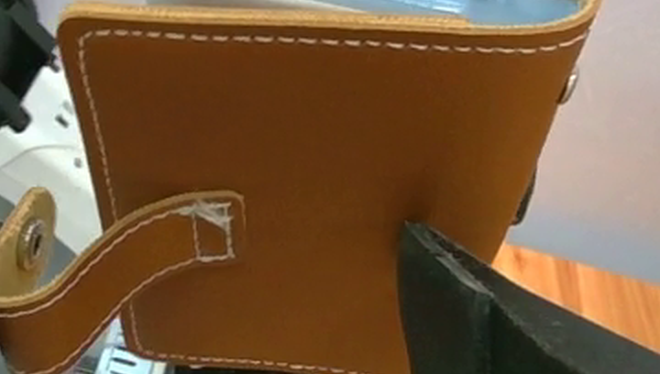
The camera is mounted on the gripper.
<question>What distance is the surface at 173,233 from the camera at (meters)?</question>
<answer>~0.133 meters</answer>
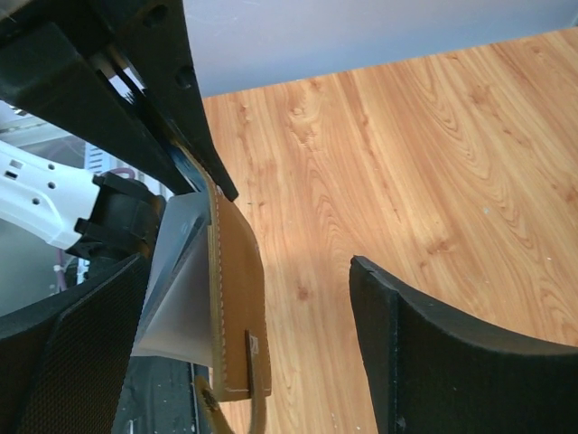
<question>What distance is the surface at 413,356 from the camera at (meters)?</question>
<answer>~0.090 meters</answer>
